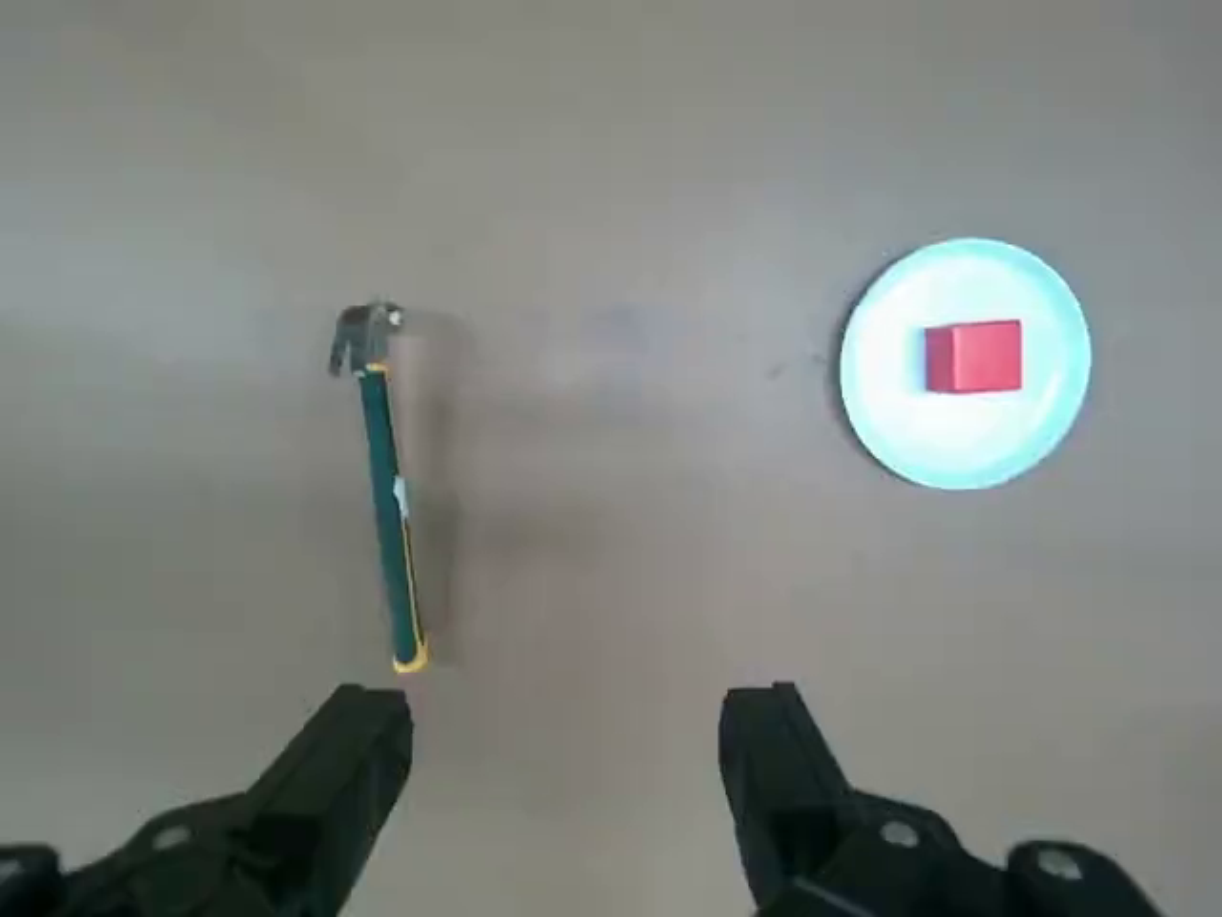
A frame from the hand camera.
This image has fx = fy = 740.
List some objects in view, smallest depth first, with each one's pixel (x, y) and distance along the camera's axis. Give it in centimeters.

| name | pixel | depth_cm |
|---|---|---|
| red cube | [961, 358] | 51.0 |
| light blue plate | [938, 442] | 56.4 |

